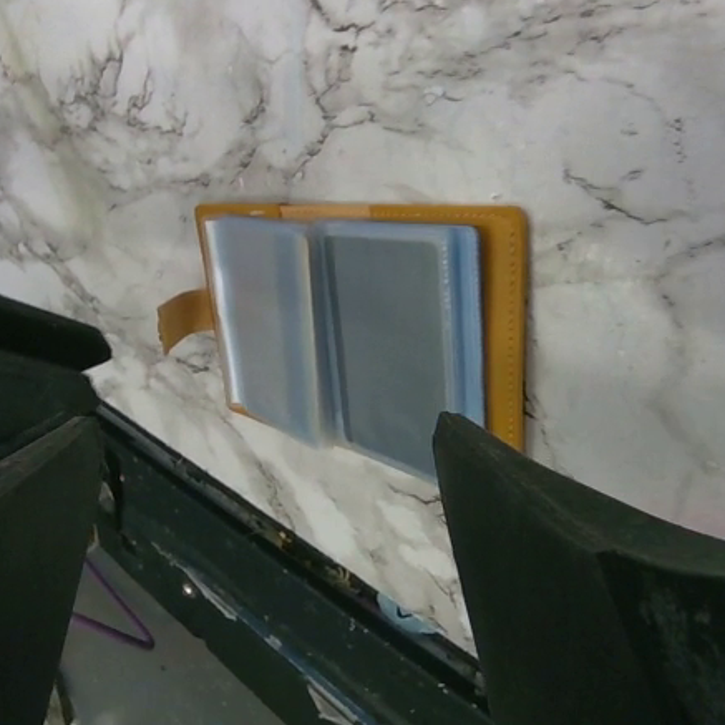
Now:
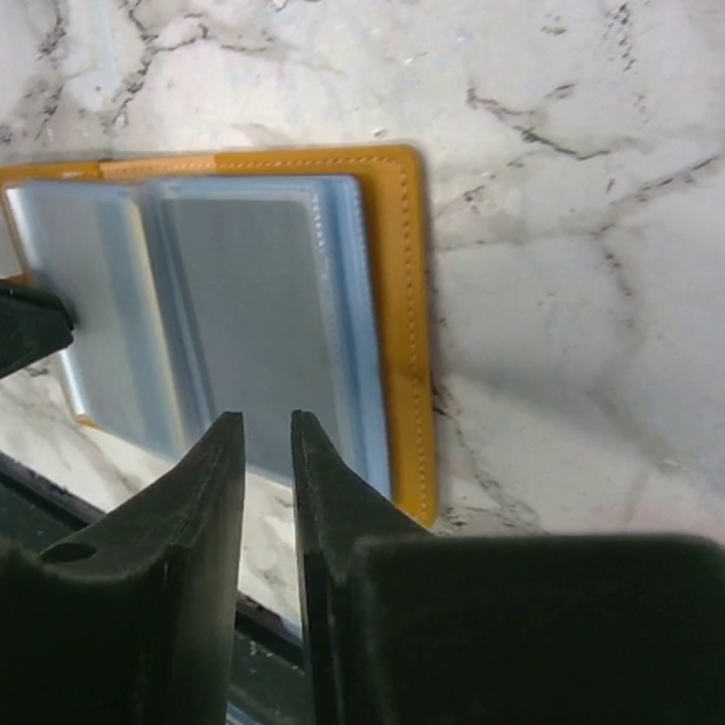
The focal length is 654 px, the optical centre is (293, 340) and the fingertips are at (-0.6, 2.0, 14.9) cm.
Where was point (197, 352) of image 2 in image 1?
[338, 357]
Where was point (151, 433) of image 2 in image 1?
[295, 422]
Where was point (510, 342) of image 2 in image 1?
[587, 361]
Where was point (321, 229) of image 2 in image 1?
[446, 265]
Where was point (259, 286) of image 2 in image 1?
[394, 306]
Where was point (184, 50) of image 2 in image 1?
[355, 128]
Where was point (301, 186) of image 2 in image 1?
[434, 232]
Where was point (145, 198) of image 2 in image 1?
[312, 234]
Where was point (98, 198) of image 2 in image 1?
[277, 232]
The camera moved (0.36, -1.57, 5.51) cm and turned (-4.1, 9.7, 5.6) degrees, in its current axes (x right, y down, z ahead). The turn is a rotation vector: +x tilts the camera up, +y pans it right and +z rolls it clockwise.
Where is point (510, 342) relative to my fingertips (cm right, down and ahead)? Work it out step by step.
Same point in image 1: (587, 361)
Lens distortion: small
Without the rotation = (587, 361) rotated by (4.1, -9.7, -5.6) degrees = (461, 292)
Disparity in y = 292 - 342 = -50 px
Pixels from centre = 292 - 340 = -48 px
Depth = (focal length · move down - pixels from centre · move ahead) / disparity = (654 · (-1.57) - (-48) · 5.51) / (-50) = (-1026.78 - (-264.48)) / (-50) = -762.3 / (-50) = 15.2 cm
Right of the camera = (x - centre x) · depth / focal length = (510 - 293) · 15.2 / 654 = 5.0 cm
Down from the camera = (y - centre y) · depth / focal length = (342 - 340) · 15.2 / 654 = 0.0 cm
Offset = (right, down, depth) - fingertips = (5.0, 0.0, 15.2) - (-0.6, 2.0, 14.9) = (5.6, -2.0, 0.3) cm
Would the fingertips close on that exact spot? no
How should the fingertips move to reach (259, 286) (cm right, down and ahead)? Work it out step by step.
Same point in image 1: (394, 306)
Lens distortion: small
Without the rotation = (394, 306) rotated by (4.1, -9.7, -5.6) degrees = (277, 255)
Disparity in y = 255 - 286 = -31 px
Pixels from centre = 255 - 340 = -85 px
Depth = (focal length · move down - pixels from centre · move ahead) / disparity = (654 · (-1.57) - (-85) · 5.51) / (-31) = (-1026.78 - (-468.35)) / (-31) = -558.43 / (-31) = 18.0 cm
Right of the camera = (x - centre x) · depth / focal length = (259 - 293) · 18.0 / 654 = -0.9 cm
Down from the camera = (y - centre y) · depth / focal length = (286 - 340) · 18.0 / 654 = -1.5 cm
Offset = (right, down, depth) - fingertips = (-0.9, -1.5, 18.0) - (-0.6, 2.0, 14.9) = (-0.3, -3.5, 3.1) cm
Would the fingertips close on that exact spot? no
